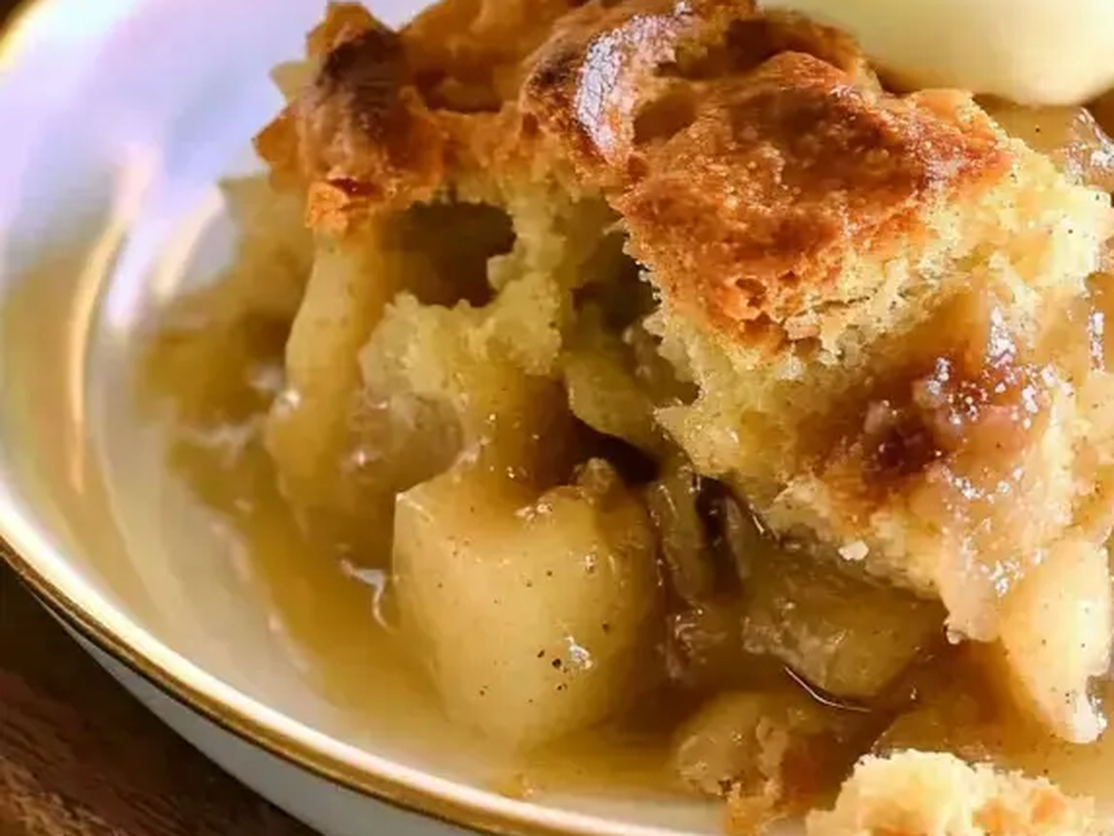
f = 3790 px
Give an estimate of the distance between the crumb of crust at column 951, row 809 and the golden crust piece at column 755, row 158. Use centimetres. 6.4
